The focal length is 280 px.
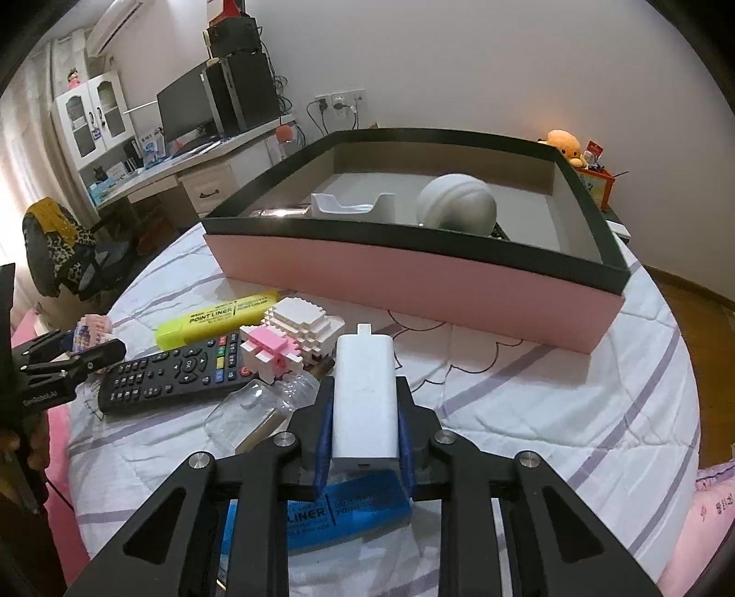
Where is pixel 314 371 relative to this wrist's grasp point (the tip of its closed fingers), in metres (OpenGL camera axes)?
(-0.025, 0.008, -0.010)

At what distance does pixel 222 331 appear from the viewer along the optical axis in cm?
17.0

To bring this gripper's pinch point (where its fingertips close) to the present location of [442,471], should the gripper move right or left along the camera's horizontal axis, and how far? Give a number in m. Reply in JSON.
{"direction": "right", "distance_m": 0.021}

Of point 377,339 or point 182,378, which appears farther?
point 182,378

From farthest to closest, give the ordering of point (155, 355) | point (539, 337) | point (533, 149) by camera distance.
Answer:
point (533, 149) → point (155, 355) → point (539, 337)

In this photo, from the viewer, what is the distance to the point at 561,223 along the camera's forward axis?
200 millimetres

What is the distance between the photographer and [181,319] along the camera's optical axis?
17.5 cm

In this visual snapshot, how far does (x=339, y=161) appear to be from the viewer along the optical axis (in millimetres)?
331

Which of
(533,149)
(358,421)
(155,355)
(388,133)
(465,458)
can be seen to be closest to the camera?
(465,458)

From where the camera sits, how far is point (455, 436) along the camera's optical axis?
7.5 centimetres

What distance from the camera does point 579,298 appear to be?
106 mm

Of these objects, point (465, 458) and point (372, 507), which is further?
point (372, 507)

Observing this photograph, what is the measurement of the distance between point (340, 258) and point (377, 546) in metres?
0.144

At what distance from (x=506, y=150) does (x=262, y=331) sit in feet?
1.000

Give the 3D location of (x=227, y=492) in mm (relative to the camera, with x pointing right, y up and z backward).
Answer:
(-37, -48, -60)

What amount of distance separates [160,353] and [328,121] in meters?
1.310

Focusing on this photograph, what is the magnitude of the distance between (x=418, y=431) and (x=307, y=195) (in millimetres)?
286

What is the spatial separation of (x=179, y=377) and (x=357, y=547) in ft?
0.441

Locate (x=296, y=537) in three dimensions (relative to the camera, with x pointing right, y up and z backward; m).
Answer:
(-0.025, -0.087, -0.083)

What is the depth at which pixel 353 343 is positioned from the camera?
0.110 metres

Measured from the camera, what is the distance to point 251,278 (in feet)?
0.681

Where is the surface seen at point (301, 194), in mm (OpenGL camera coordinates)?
(-66, 132, -287)

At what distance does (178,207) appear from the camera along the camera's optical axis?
1804mm

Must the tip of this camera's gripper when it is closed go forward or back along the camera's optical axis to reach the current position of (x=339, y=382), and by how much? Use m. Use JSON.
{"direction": "back", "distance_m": 0.031}

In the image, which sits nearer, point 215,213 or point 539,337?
point 539,337

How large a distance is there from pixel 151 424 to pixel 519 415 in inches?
8.22

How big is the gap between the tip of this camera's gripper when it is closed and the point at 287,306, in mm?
63
